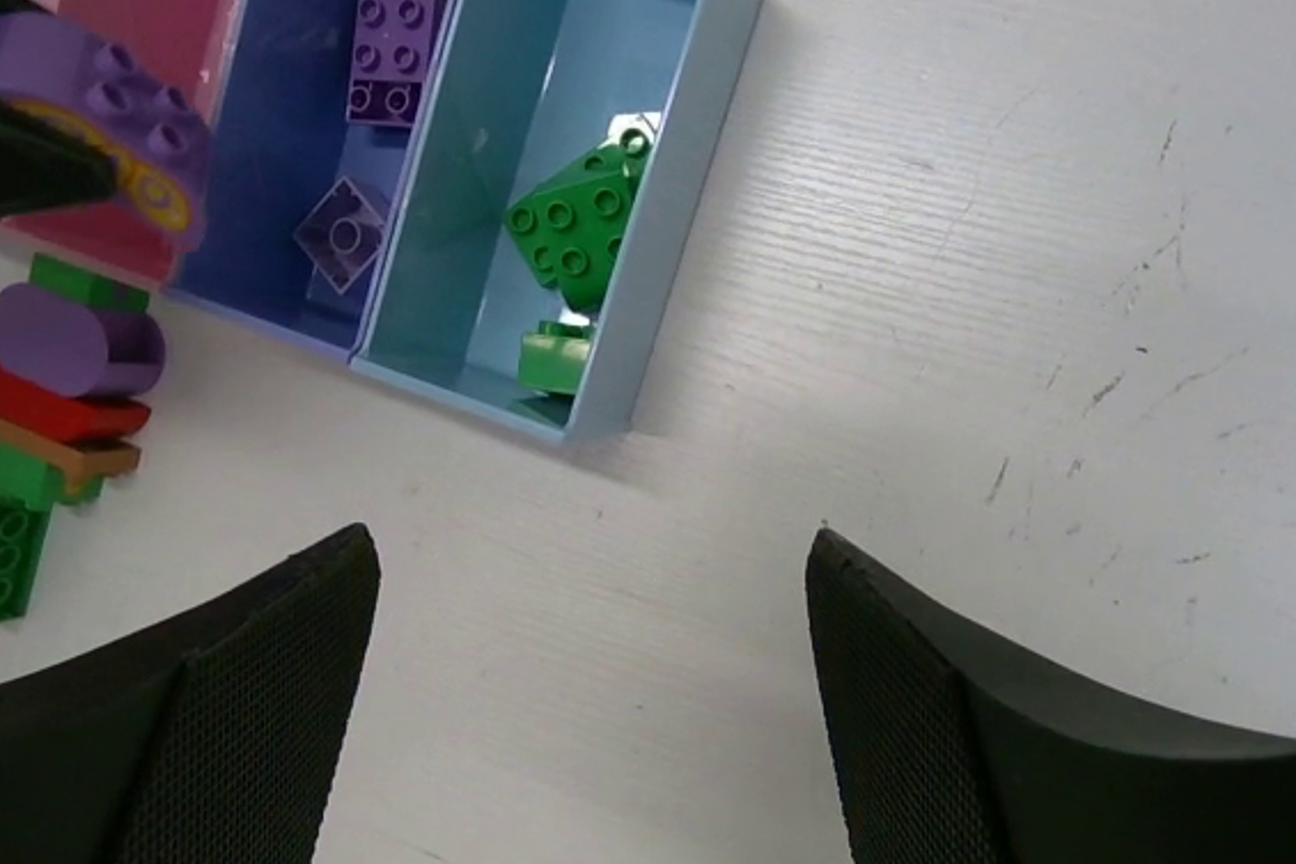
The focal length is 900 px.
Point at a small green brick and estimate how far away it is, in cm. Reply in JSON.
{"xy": [1, 544], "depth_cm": 39.1}
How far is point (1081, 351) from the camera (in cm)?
29.5
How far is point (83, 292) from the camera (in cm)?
35.8
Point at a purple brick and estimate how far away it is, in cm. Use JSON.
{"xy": [33, 58], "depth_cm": 21.7}
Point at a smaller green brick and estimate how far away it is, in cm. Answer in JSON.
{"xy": [551, 354], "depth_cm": 30.4}
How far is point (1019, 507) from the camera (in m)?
0.302
